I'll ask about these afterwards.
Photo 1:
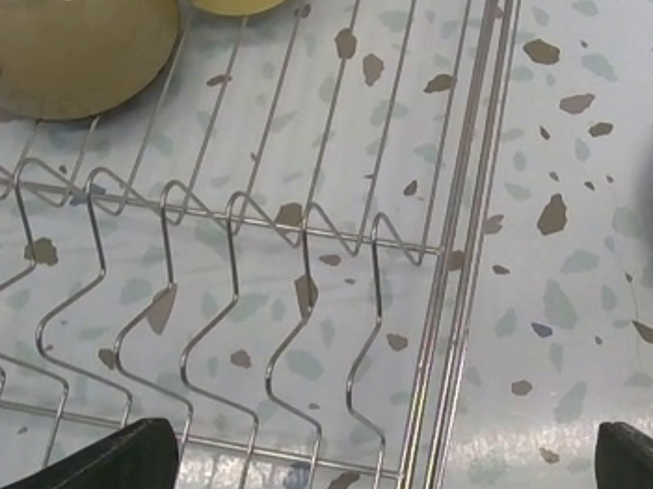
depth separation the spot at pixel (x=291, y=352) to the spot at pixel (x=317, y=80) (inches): 2.3
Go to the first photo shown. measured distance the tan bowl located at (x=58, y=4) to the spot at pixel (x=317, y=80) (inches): 5.3
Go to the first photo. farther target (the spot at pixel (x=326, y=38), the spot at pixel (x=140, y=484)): spot at pixel (x=326, y=38)
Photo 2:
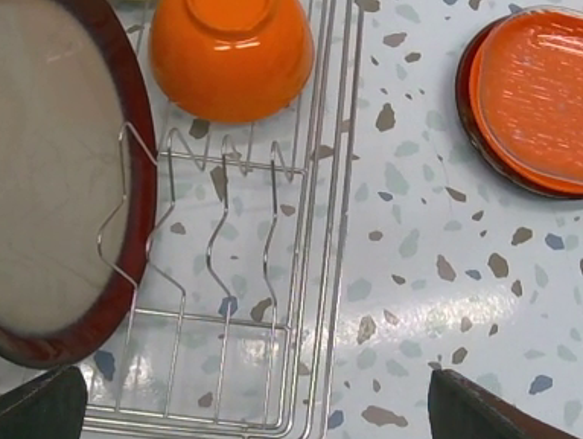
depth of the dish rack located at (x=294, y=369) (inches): 15.3
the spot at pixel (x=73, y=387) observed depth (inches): 5.4
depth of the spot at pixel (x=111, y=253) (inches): 14.4
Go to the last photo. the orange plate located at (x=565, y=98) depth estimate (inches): 18.2
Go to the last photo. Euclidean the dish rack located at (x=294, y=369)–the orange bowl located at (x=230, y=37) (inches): 8.5
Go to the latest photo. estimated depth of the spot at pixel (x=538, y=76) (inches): 18.3
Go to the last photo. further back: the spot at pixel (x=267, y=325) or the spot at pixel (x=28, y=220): spot at pixel (x=267, y=325)
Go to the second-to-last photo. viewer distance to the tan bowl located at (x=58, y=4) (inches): 14.2
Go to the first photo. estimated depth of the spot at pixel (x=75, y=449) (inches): 14.2
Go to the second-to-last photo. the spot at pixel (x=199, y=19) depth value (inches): 17.6
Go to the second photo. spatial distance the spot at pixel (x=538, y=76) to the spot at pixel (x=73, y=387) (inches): 17.0
